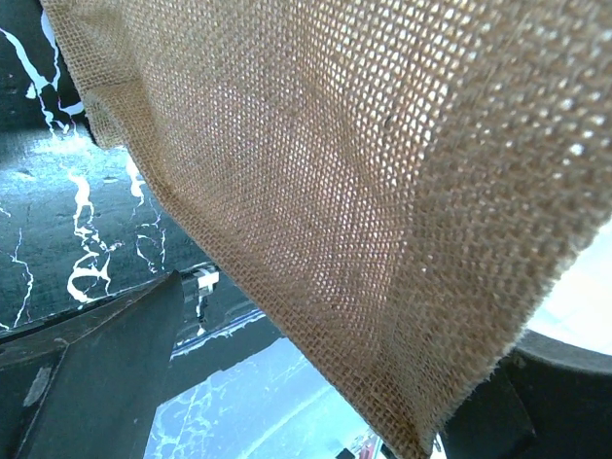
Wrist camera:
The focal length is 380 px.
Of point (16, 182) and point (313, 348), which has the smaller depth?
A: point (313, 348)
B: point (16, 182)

A

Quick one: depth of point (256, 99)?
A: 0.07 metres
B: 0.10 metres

B

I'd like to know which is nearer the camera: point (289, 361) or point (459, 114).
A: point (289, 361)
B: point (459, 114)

B

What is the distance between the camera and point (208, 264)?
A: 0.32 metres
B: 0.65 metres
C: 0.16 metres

A

